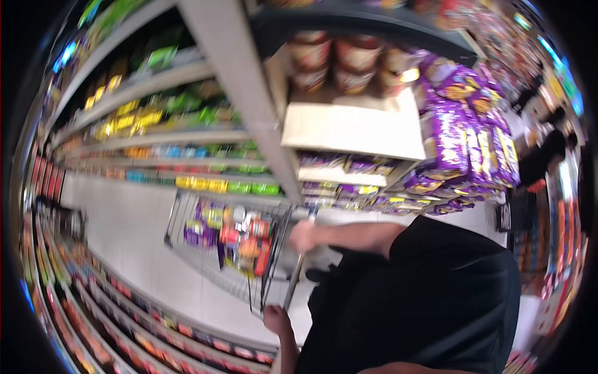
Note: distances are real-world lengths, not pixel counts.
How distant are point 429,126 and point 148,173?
76.63 inches

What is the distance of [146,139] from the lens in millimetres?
706

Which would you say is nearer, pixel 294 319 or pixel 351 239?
pixel 351 239

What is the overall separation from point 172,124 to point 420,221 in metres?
0.84

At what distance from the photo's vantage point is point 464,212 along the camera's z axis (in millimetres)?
848

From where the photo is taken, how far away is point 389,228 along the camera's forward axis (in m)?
0.38

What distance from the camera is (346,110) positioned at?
553 mm

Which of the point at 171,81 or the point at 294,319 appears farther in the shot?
the point at 294,319

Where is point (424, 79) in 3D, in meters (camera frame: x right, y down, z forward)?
(0.397, -0.355, 0.450)

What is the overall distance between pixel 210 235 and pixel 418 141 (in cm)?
110.6

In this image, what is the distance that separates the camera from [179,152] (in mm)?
868

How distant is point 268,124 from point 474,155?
62.5 centimetres

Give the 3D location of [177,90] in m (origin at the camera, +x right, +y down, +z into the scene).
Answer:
(-0.348, -0.276, 0.402)

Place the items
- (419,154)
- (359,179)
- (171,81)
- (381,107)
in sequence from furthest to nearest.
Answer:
1. (359,179)
2. (381,107)
3. (419,154)
4. (171,81)

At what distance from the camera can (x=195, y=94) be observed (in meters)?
0.46

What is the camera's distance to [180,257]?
860 mm

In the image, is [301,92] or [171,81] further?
[301,92]

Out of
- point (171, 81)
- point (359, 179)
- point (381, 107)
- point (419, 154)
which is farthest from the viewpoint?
point (359, 179)

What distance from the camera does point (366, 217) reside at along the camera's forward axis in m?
1.53

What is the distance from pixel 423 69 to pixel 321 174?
0.60 metres

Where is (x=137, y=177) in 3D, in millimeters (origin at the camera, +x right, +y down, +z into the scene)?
(-1590, -113, 1354)

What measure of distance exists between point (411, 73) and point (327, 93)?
293mm

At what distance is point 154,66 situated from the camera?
1.009ft
